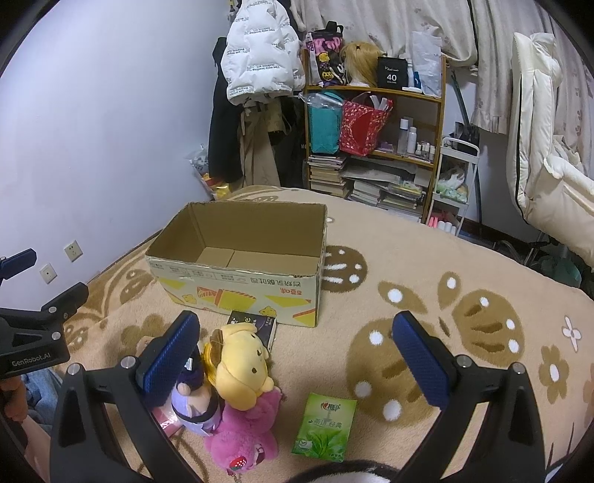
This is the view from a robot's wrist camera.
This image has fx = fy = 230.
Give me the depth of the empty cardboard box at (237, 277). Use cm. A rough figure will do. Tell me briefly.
Its depth is about 25cm.
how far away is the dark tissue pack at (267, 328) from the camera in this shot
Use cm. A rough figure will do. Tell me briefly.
Around 29cm.
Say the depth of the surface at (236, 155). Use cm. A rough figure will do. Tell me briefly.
Close to 116cm.
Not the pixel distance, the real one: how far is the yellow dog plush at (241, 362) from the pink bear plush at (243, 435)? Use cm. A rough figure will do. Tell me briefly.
They're about 8cm apart.
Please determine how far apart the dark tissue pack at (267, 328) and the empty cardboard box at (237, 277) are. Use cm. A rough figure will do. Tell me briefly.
Somewhere around 9cm.
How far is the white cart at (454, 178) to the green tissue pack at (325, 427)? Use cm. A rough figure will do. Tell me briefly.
I get 115cm.
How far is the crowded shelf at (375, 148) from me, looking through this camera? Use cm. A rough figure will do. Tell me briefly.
I'd say 105cm.
